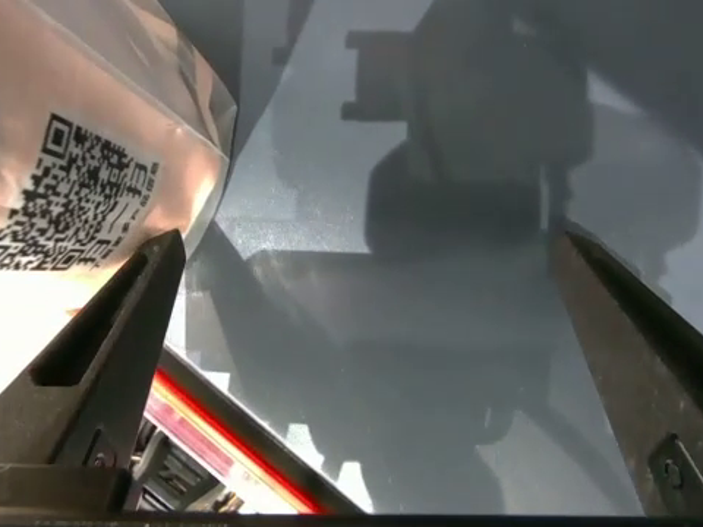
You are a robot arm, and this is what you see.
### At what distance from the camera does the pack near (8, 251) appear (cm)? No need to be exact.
Around 8 cm.

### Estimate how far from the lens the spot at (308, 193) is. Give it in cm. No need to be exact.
Close to 14 cm.

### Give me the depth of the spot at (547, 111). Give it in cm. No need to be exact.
13 cm.

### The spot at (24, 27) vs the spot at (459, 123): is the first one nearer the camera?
yes

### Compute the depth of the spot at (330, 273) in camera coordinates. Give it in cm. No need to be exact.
14 cm from the camera.

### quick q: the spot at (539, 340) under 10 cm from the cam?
no

